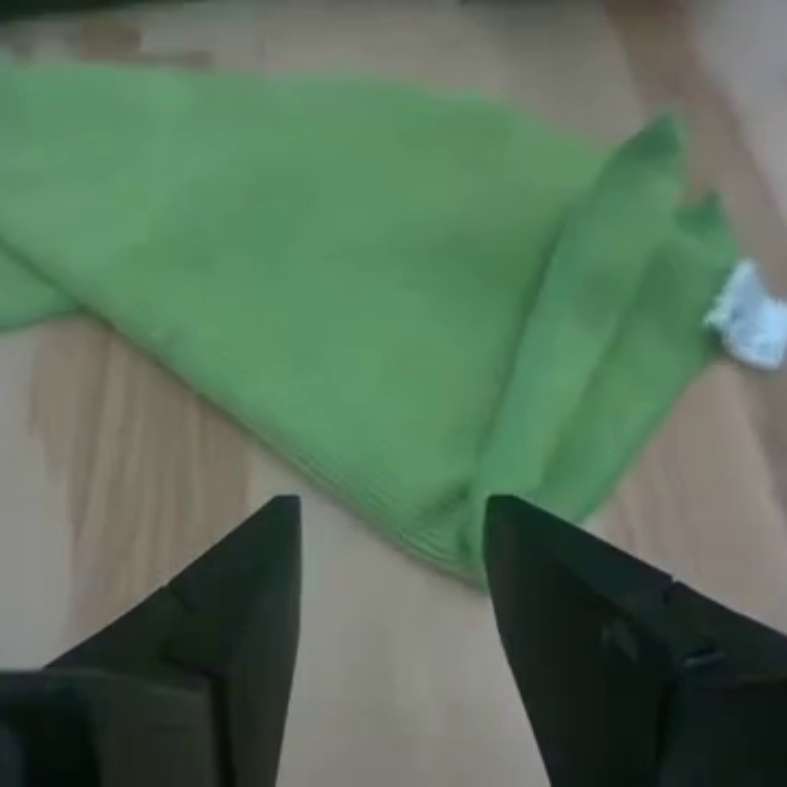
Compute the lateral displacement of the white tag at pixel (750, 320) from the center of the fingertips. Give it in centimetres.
Right 11 centimetres
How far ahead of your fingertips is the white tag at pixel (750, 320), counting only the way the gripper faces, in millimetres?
101 millimetres
